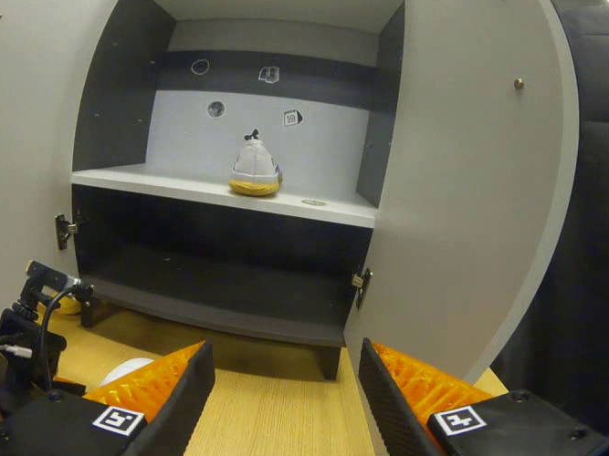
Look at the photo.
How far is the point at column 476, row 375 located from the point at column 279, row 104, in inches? Around 23.9 in, point to point.
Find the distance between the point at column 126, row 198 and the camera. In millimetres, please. It's 528 mm away.
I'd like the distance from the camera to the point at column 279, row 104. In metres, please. I'd estimate 0.566 m.
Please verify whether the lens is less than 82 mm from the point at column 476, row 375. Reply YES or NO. NO
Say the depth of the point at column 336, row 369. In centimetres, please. 46.0 cm or so.
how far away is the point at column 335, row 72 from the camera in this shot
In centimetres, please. I'd estimate 54.8 cm.
